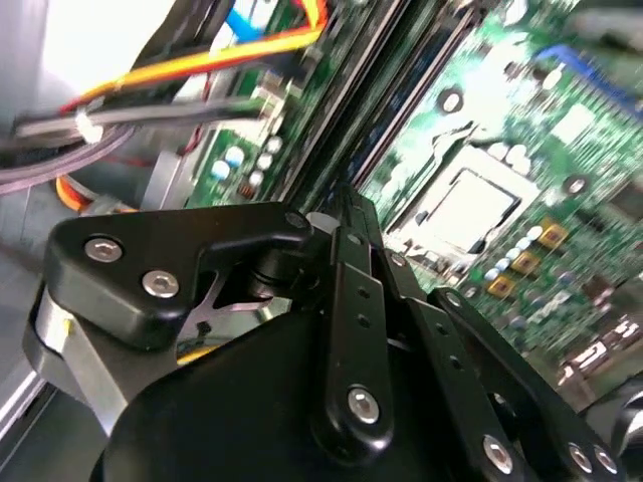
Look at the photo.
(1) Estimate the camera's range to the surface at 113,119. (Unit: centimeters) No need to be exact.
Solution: 12
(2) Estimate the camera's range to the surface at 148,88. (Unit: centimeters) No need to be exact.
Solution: 12
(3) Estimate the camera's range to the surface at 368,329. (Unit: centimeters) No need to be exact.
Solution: 8
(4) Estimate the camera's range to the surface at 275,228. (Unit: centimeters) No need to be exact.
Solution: 11
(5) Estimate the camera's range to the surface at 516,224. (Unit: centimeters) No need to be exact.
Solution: 19
